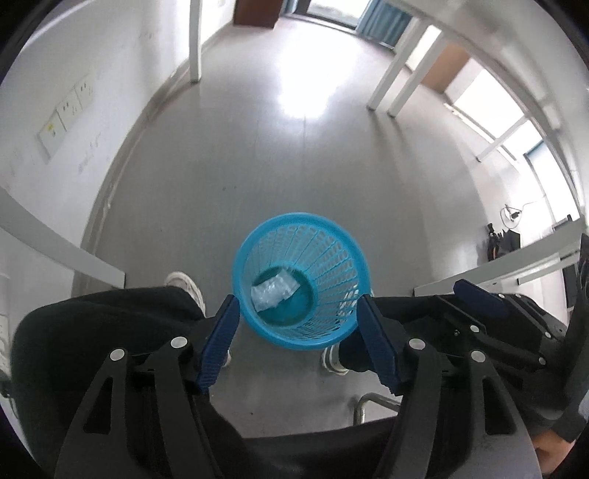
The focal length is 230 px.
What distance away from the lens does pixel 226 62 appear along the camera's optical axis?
3.283ft

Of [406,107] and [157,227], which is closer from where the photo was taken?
[157,227]

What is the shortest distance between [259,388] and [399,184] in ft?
3.13

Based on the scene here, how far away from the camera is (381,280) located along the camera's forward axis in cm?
72.9

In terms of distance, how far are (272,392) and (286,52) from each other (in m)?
1.92

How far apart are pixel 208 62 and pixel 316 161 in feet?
3.36

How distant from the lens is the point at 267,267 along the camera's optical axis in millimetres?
638

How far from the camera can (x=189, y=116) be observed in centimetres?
78.5

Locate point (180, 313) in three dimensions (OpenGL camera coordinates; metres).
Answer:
(-0.215, -0.126, -0.360)

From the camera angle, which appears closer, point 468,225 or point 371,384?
point 371,384

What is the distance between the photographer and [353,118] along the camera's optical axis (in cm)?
102.1

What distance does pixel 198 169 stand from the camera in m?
0.71

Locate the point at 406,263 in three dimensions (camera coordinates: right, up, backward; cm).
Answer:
(41.0, -7.0, -78.1)

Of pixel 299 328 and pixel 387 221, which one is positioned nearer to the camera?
pixel 299 328

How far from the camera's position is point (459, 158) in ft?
4.07

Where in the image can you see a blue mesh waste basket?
(331, 236)

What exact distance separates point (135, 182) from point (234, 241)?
44.2 cm

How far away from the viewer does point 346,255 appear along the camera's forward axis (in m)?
0.48
